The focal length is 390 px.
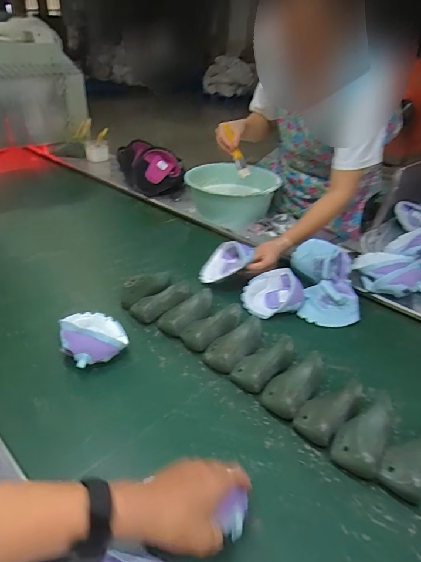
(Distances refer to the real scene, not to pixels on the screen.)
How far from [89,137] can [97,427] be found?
175.8 cm

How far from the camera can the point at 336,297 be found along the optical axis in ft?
2.912

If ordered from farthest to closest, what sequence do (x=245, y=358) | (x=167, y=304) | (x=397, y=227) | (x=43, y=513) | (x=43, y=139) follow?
1. (x=43, y=139)
2. (x=397, y=227)
3. (x=167, y=304)
4. (x=245, y=358)
5. (x=43, y=513)

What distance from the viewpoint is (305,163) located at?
3.972 ft

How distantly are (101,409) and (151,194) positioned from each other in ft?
3.281

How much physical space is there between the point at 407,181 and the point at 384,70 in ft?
1.787

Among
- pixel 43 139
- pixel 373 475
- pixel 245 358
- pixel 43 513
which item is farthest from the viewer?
pixel 43 139

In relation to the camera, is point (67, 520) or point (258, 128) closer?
point (67, 520)

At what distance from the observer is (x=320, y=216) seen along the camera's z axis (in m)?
1.034

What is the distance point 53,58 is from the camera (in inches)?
67.69

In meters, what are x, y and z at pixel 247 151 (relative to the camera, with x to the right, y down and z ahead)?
(0.132, -0.467, 1.392)

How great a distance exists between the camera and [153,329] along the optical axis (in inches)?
32.28

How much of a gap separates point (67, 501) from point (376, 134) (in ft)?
3.225

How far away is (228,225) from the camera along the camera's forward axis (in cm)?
124.8

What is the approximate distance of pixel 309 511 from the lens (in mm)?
523

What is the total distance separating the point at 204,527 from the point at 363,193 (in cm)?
104.5

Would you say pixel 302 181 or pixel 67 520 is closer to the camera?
pixel 67 520

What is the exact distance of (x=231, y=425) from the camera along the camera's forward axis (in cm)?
63.2

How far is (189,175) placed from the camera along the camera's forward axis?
4.272ft

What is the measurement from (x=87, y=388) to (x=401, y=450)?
528 mm

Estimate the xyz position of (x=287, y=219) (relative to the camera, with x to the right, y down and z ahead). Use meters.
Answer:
(0.260, -0.209, 1.300)

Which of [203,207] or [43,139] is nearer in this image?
[203,207]

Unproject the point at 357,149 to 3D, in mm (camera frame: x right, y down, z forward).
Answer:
(374, -332, 977)
